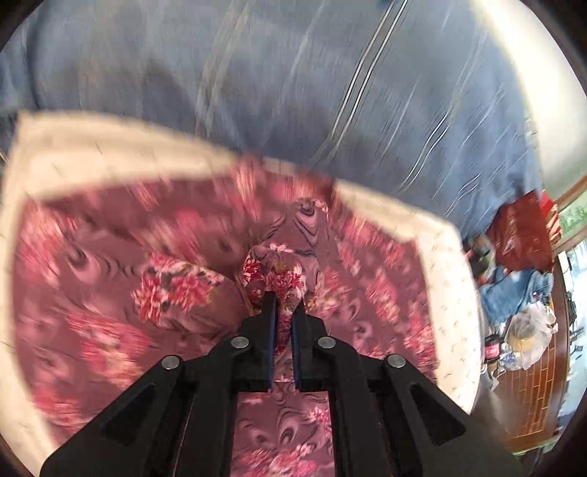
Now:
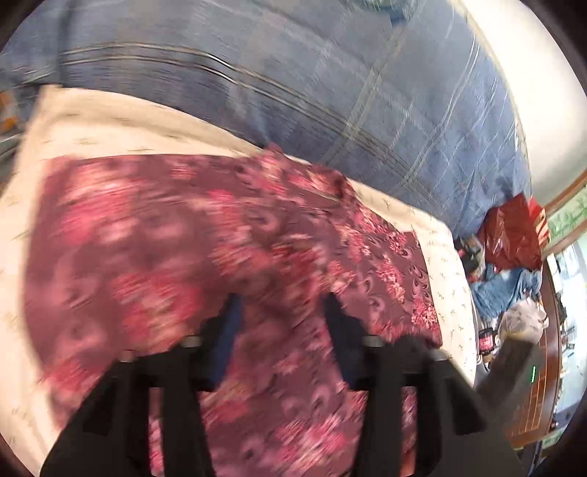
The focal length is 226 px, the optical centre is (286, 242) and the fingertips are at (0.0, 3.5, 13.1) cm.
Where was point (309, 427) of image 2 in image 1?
[276, 455]
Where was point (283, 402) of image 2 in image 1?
[249, 431]
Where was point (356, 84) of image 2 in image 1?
[343, 76]
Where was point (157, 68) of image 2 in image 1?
[121, 82]
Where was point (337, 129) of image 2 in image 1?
[322, 129]
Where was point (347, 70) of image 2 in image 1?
[331, 60]
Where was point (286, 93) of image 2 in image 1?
[260, 94]
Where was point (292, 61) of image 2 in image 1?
[265, 59]
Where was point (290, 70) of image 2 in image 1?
[264, 69]
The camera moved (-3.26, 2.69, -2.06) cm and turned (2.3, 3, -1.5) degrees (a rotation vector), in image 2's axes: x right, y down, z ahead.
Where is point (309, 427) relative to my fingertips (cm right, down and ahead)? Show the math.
In image 1: (276, 455)
Lens distortion: too large to triangulate
Depth by eye ≈ 11.1 cm
Right of the camera ≈ 1.5 cm
Down from the camera ≈ 12.2 cm
Offset = (right, down, depth) - fingertips = (1.5, 12.2, 11.1) - (0.0, 3.5, 13.1) = (1.5, 8.7, -2.0) cm
If I closed now, would that point be between the fingertips? no
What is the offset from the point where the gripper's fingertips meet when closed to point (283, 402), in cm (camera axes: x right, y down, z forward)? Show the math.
In image 1: (249, 431)
Lens distortion: too large to triangulate
Depth by eye ≈ 11.4 cm
Right of the camera ≈ -0.1 cm
Down from the camera ≈ 9.9 cm
Offset = (right, down, depth) - fingertips = (-0.1, 9.9, 11.4) - (0.0, 3.5, 13.1) = (-0.1, 6.4, -1.7) cm
If I closed now, would that point be between the fingertips? no
